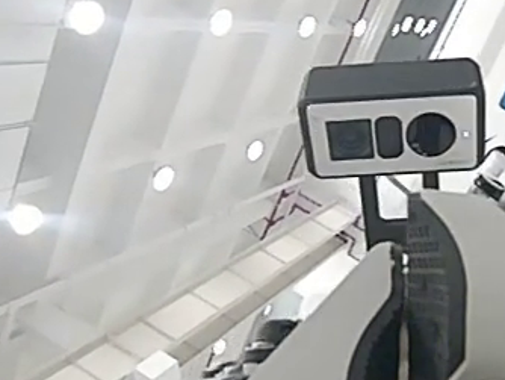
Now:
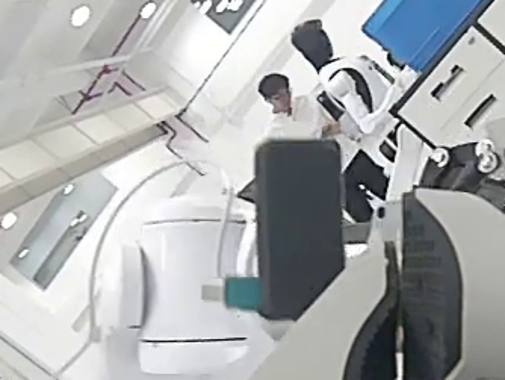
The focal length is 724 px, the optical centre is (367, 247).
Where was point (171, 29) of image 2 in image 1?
hidden
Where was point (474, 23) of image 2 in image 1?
out of view
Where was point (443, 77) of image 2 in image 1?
out of view
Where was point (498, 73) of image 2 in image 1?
out of view
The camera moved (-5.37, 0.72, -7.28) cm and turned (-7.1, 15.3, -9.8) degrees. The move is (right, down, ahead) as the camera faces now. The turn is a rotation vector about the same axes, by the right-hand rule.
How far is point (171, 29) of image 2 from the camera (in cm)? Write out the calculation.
In image 1: hidden, so can't triangulate
Estimated depth ≈ 664.1 cm
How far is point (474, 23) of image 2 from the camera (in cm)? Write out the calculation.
In image 1: out of view, so can't triangulate
Estimated depth ≈ 221.8 cm
